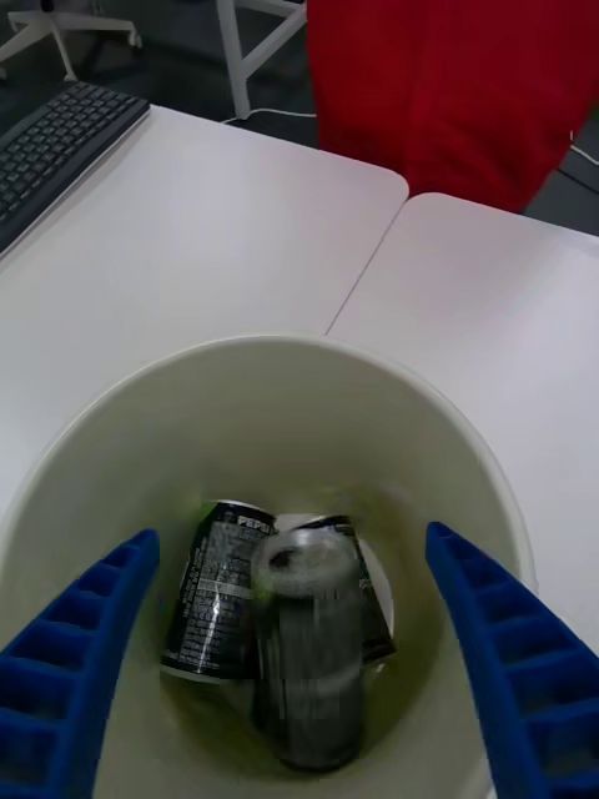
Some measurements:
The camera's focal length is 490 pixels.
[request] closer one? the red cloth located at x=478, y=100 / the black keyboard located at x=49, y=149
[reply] The red cloth
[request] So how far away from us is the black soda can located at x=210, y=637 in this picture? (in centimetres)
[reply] Around 28.2 centimetres
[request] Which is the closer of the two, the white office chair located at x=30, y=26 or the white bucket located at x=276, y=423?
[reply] The white bucket
